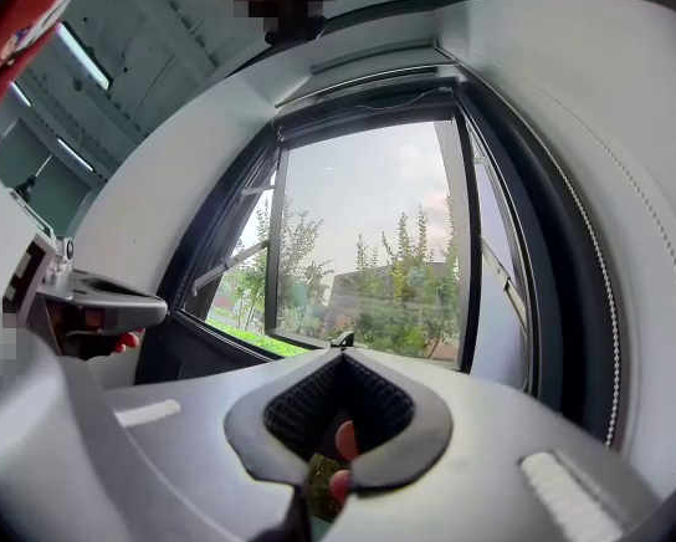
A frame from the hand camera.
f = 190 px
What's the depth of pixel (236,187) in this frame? Somewhere near 51.3 centimetres.
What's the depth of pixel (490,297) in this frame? Somewhere near 38.4 centimetres.
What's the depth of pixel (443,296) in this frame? Somewhere near 48.0 centimetres.
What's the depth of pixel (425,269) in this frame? Somewhere near 50.1 centimetres.
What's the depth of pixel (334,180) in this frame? Somewhere near 61.2 centimetres.
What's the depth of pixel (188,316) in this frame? Somewhere near 36.7 centimetres.
